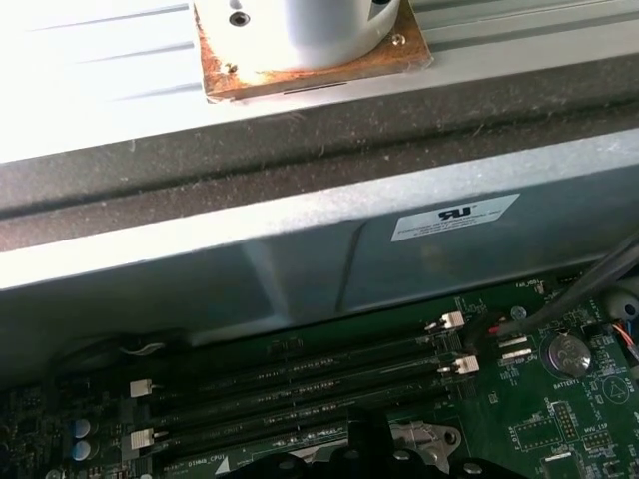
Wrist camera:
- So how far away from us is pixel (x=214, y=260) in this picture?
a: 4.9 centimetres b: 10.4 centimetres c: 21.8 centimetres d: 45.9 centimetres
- b
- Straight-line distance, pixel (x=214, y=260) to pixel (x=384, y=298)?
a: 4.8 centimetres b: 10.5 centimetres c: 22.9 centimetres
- b
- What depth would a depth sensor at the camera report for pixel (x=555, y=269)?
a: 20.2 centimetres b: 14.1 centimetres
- a
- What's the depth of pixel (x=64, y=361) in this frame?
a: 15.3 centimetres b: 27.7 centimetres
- a
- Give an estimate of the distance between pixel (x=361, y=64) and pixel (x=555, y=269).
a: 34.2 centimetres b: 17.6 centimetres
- b
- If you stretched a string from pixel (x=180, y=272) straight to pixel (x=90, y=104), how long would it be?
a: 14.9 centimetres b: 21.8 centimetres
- b
